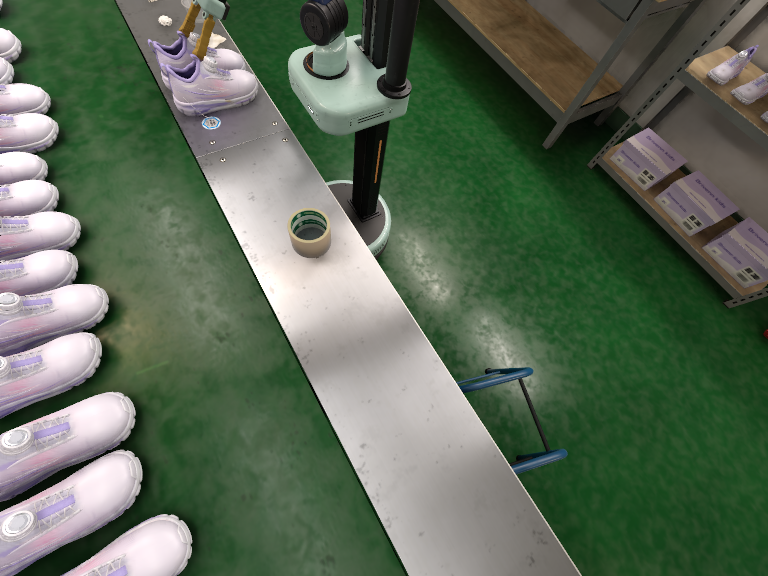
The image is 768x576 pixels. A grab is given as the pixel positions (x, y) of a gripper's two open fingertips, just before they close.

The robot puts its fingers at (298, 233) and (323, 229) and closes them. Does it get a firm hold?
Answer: No

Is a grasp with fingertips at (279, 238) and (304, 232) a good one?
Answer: Yes

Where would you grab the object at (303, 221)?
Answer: [[290, 243], [331, 239]]

